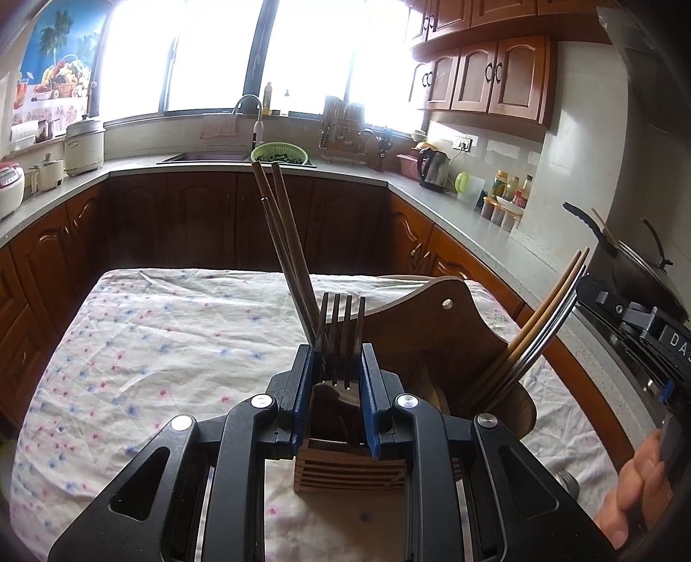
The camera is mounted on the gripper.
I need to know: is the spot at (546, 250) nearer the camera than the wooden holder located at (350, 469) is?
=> No
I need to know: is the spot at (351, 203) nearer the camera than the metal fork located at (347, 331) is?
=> No
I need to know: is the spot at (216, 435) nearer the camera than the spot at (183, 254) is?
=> Yes
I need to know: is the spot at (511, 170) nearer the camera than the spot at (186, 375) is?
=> No
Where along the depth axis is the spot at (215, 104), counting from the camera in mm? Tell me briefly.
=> About 1438mm.
